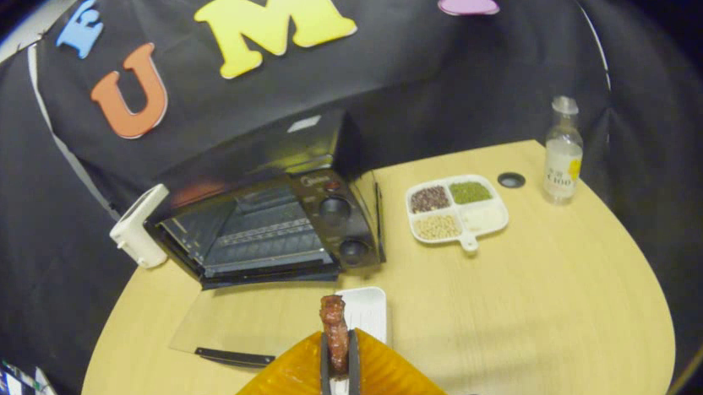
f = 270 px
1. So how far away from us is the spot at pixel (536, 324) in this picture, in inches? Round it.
9
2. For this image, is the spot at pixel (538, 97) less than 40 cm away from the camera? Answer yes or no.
no
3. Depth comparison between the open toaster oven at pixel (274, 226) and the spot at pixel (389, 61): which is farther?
spot at pixel (389, 61)
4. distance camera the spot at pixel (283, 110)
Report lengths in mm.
608
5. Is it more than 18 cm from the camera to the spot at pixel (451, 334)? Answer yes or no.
yes
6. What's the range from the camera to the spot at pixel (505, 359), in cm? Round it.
20
